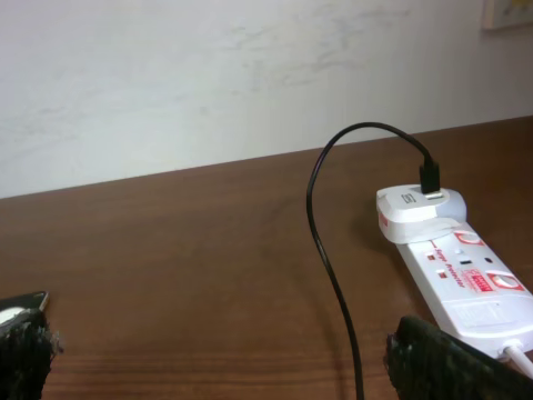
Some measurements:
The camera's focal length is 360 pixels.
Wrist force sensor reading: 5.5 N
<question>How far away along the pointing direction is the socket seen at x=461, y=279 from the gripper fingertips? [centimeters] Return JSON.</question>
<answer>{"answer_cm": 15.7}</answer>
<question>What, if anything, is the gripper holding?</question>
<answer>The gripper does not appear to be holding anything.</answer>
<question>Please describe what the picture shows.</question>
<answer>The picture shows a brown wooden surface against a pale wall, with a white power strip on the right holding a white plug-in adapter from which a black cable runs, and dark gripper fingers at the lower edges.</answer>
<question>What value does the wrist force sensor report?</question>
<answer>5.5 N</answer>
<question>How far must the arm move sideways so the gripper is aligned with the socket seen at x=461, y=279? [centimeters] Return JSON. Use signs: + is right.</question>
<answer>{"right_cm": 18.3}</answer>
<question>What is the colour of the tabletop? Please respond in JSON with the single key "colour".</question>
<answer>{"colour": "brown"}</answer>
